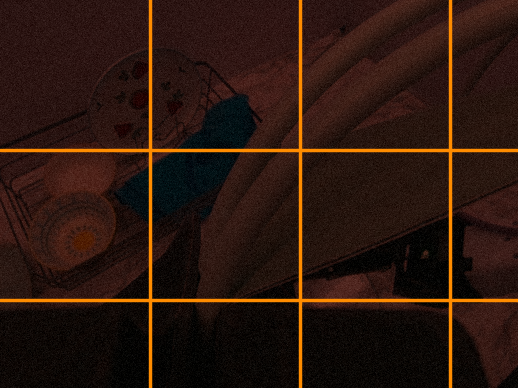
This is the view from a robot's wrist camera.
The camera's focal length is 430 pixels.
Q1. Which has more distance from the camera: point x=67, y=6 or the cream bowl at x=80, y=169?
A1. cream bowl at x=80, y=169

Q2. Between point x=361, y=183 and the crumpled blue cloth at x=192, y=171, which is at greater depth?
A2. crumpled blue cloth at x=192, y=171

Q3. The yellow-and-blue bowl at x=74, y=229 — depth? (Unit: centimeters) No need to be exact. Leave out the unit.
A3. 63

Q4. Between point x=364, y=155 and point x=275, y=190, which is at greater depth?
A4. point x=364, y=155

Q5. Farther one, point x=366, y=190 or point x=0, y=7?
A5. point x=0, y=7

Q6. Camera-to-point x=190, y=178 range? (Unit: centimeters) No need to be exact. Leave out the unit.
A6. 66

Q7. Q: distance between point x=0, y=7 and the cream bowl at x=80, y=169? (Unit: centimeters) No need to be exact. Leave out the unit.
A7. 27

